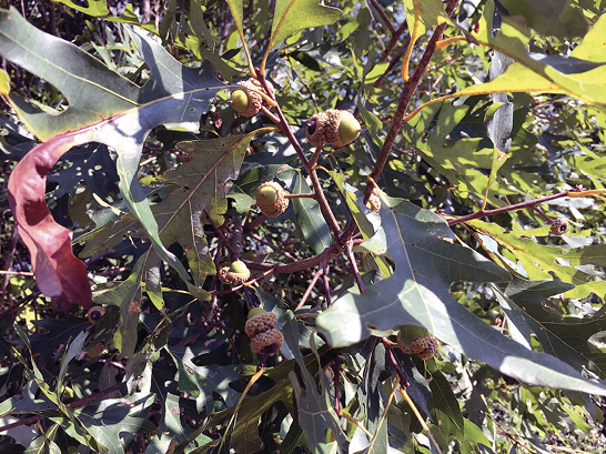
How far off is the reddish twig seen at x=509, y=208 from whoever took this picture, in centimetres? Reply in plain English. The distance from the camera to the reddish twig seen at x=509, y=208 is 27.4 cm.
